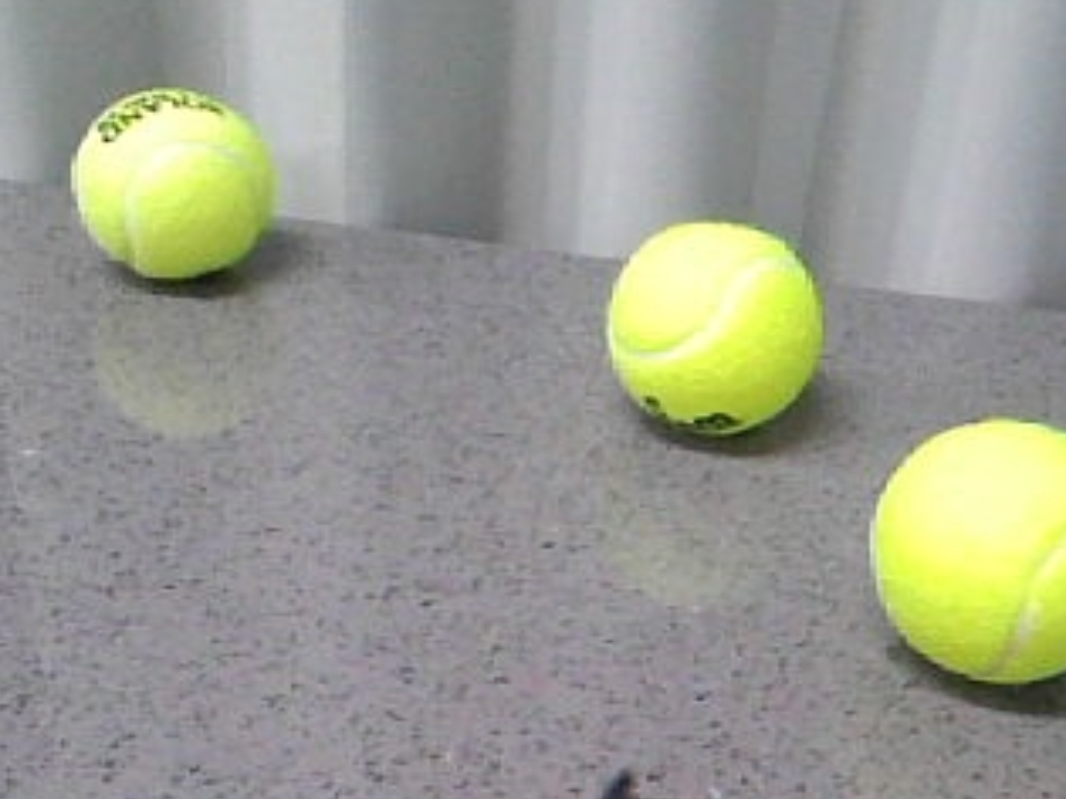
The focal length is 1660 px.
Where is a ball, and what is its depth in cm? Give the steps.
Pixel: (1010, 546)
Edges: (1008, 421), (1008, 682)
Apparent size = 682 - 421 = 261 px
True size ≈ 6.4 cm
Distance from the camera = focal length × true size / apparent size = 1660 × 6.4 / 261 = 40.7 cm
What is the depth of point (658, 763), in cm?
39.4
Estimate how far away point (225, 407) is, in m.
0.530
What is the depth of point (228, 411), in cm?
52.8
